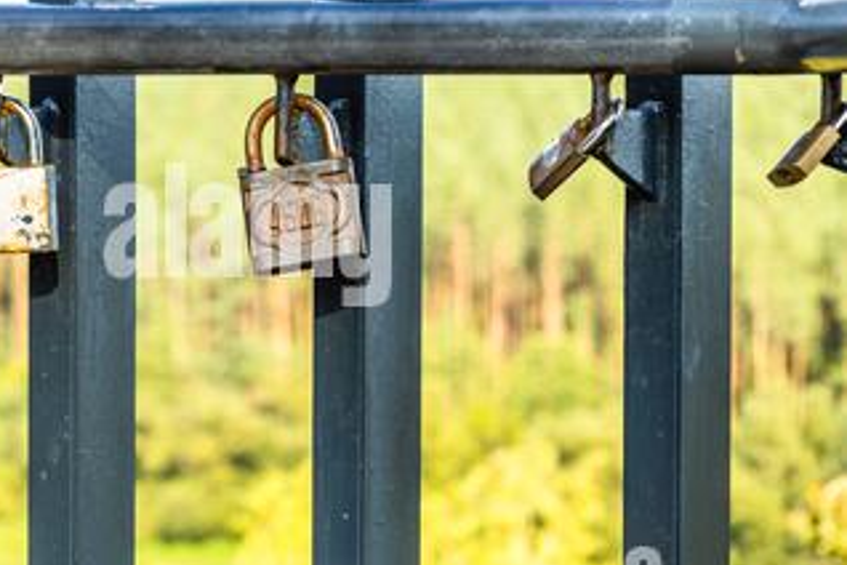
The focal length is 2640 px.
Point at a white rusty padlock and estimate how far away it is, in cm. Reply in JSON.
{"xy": [3, 193], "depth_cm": 124.5}
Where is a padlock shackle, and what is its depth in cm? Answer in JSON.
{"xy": [270, 115], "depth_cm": 125.3}
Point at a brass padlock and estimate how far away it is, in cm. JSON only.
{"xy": [299, 198], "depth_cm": 121.9}
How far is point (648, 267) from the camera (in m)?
1.274
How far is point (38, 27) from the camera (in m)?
1.233
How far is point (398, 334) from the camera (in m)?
1.285
